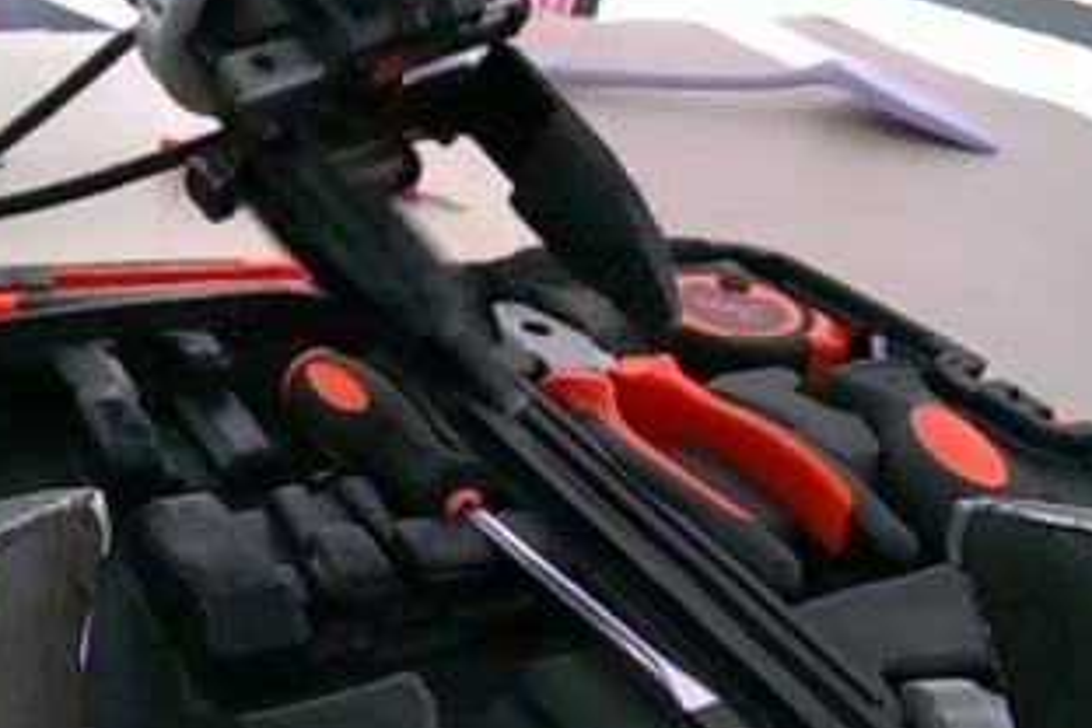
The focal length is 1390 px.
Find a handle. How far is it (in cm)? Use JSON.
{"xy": [362, 418], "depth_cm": 32.3}
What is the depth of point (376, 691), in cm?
24.1
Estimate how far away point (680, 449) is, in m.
0.350
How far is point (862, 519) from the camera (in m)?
0.321
